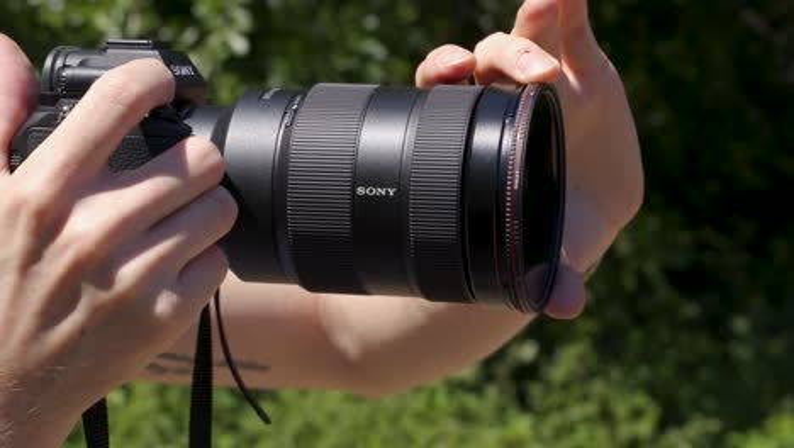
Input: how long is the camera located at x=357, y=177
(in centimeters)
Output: around 21.1cm
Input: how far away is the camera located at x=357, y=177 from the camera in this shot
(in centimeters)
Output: around 82.8cm
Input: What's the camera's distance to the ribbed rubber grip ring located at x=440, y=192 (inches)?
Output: around 32.1in
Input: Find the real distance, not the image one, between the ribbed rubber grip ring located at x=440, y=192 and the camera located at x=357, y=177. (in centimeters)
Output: around 3.5cm
